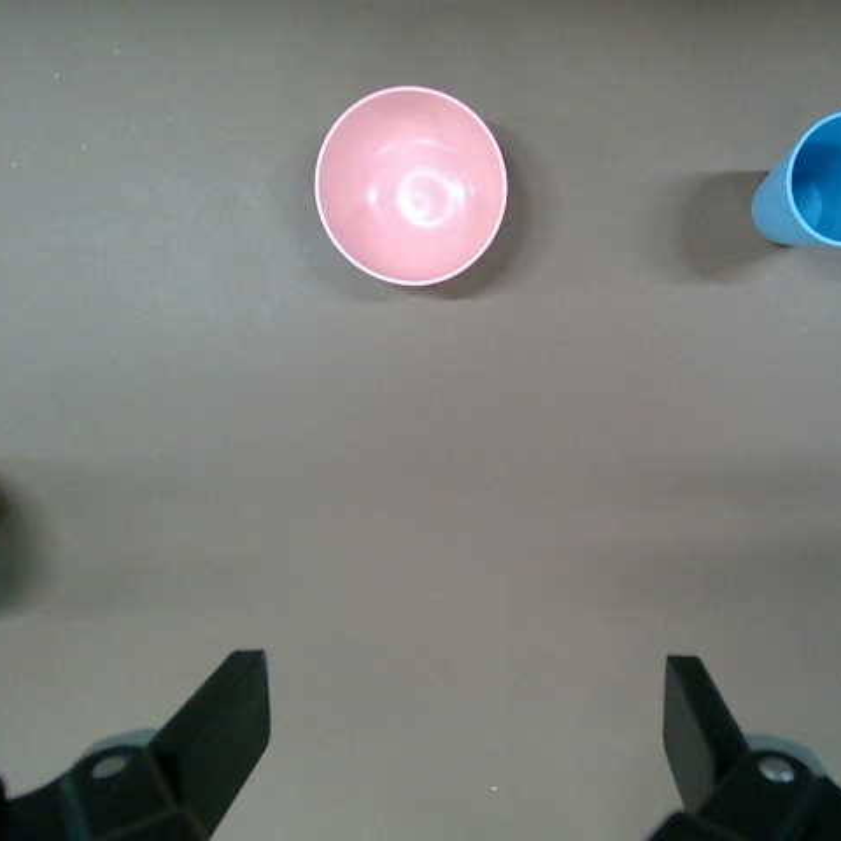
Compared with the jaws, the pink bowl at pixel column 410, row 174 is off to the left.
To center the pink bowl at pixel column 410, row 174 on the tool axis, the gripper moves 67 mm left and 207 mm up.
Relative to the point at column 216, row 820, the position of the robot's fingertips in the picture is higher.
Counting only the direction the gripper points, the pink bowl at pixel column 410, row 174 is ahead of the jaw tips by 377 mm.
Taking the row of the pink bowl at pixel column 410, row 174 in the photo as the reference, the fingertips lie below it.
